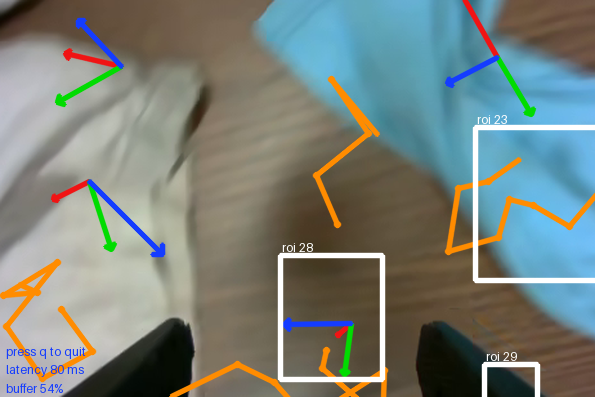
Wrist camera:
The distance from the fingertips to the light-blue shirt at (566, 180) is 20.3 cm.
